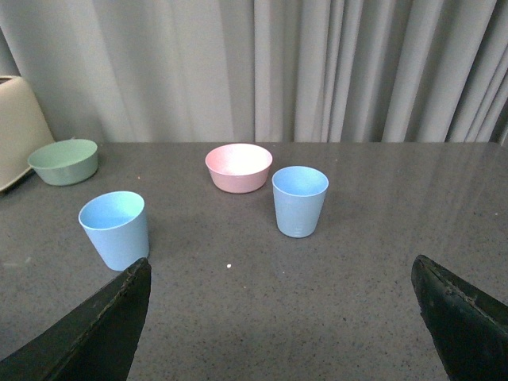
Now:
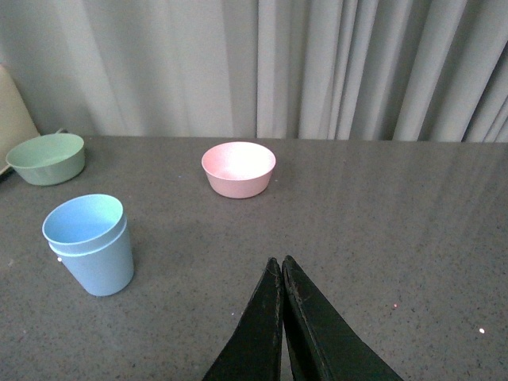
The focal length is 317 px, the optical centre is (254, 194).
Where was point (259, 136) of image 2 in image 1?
[257, 140]
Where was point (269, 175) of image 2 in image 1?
[267, 171]
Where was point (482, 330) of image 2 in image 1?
hidden
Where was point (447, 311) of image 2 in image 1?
hidden
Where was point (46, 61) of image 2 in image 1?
[62, 75]
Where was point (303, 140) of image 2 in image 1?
[298, 143]
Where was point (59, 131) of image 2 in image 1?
[73, 138]
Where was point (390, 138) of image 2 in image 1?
[379, 140]
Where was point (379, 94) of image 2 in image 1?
[366, 99]
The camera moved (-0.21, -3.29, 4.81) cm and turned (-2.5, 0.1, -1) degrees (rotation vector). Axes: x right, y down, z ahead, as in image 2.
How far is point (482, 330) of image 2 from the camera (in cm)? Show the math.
Match in image 1: hidden, so can't triangulate
Depth ≈ 32.4 cm
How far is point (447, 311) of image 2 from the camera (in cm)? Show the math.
Match in image 1: hidden, so can't triangulate
Depth ≈ 34.2 cm
